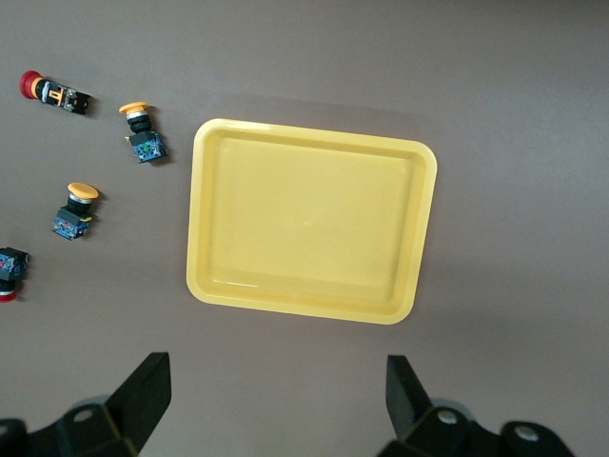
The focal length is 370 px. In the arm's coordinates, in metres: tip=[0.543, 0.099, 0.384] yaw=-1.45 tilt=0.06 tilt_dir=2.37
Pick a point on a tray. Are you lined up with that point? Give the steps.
Tray: pixel (307, 226)
Going straight down, the gripper lands at: (308, 230)
Gap right in the picture ≈ -0.001 m
Gap up in the picture ≈ 0.007 m
Picture right, in the arm's axes = (cos(yaw), sin(yaw)) = (cos(-1.45), sin(-1.45)) = (0.121, -0.993)
Picture up, in the arm's axes = (-sin(yaw), cos(yaw)) = (0.993, 0.121)
Move = gap right × picture right + gap up × picture up = -0.001 × (0.121, -0.993) + 0.007 × (0.993, 0.121) = (0.007, 0.002) m
New position = tip + move = (0.543, 0.099) + (0.007, 0.002) = (0.550, 0.101) m
Distance to move = √(0.007² + 0.002²) = 0.007 m
Lined up (within 0.02 m)? 0.007 < 0.02, so yes
